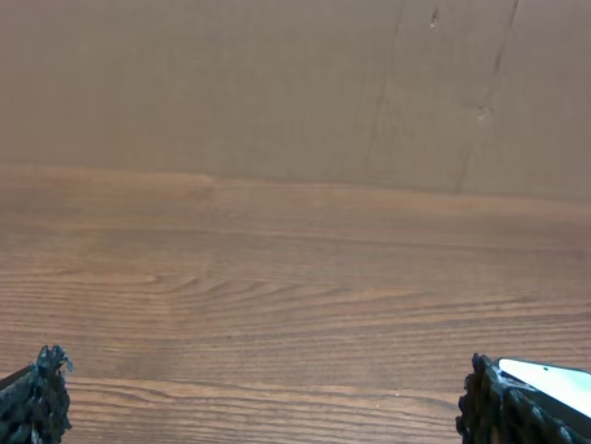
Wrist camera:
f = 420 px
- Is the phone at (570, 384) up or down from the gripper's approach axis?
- down
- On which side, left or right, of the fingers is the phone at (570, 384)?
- right
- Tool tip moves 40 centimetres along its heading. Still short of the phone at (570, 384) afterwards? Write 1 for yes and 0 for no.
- 0
